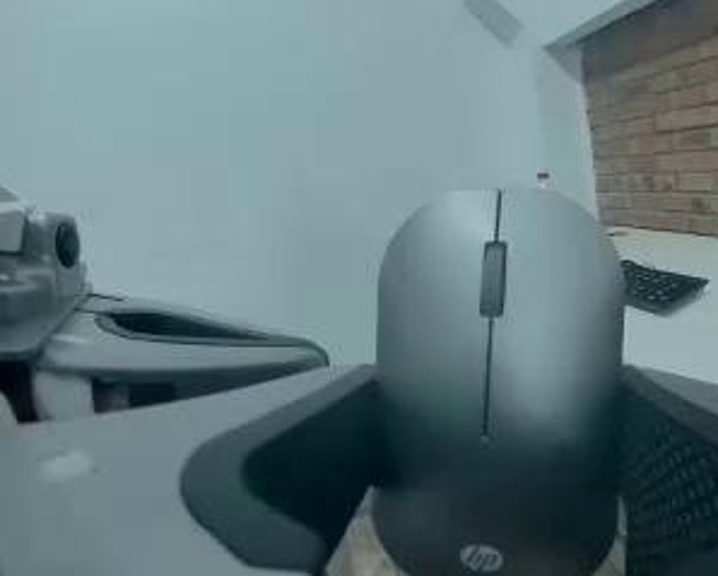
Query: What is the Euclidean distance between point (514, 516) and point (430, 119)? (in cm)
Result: 116.0 cm
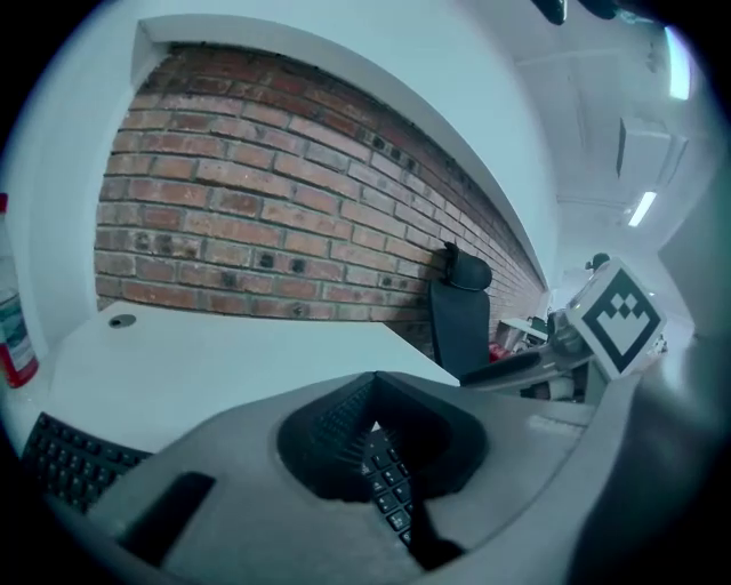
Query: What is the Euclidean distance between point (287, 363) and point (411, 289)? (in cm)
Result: 50.1 cm
